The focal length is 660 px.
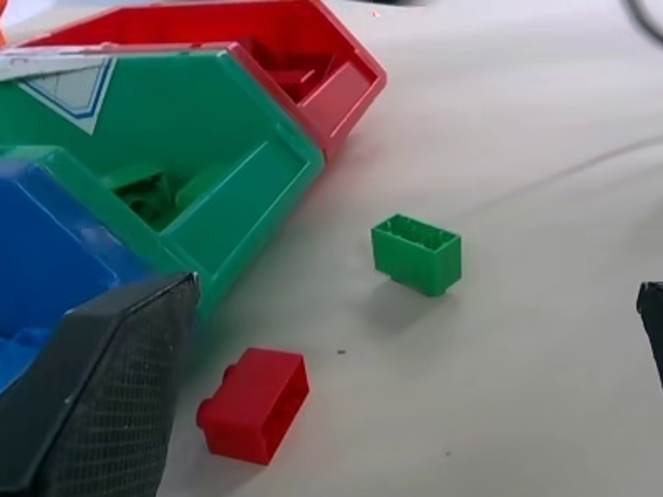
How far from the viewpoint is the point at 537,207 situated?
298mm

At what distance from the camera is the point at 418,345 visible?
0.747ft

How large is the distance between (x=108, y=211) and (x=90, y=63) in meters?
0.153

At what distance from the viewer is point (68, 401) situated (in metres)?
0.064

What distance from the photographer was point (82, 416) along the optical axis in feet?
0.211

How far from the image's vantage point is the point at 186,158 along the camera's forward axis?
32.4 centimetres

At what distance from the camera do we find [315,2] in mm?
396

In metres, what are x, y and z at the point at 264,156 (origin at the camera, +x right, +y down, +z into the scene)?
(-0.027, -0.038, 0.272)

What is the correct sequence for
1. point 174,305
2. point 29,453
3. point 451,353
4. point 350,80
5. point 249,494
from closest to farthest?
point 29,453 < point 174,305 < point 249,494 < point 451,353 < point 350,80

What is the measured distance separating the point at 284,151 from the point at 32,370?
0.223 meters

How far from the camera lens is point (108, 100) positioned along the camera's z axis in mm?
325

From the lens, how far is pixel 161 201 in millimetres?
303

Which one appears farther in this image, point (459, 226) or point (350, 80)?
point (350, 80)

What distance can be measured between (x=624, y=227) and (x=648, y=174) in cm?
5.5

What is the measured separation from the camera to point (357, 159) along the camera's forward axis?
0.368 m

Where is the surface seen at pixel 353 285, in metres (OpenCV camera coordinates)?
(0.009, 0.015, 0.264)

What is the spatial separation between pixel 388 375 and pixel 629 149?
0.207m

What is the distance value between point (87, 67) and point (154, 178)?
6.7 cm

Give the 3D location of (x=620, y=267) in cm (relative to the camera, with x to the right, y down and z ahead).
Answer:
(11.3, 0.7, 25.0)

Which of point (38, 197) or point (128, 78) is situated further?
point (128, 78)

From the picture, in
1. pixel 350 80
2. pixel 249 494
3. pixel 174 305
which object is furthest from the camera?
pixel 350 80

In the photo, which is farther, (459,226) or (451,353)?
(459,226)
